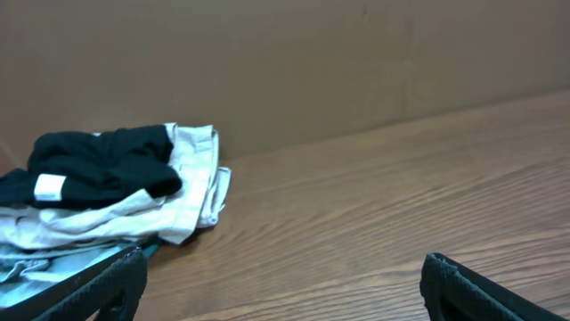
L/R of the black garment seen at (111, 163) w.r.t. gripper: left
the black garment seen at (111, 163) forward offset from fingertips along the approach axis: 299 millimeters
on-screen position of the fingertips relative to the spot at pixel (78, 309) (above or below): above
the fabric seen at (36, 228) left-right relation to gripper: left
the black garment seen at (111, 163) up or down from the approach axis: down
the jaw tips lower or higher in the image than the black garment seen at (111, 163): lower
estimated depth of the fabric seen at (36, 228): 349 millimeters
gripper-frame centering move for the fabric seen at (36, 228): left 303 millimeters; down 155 millimeters
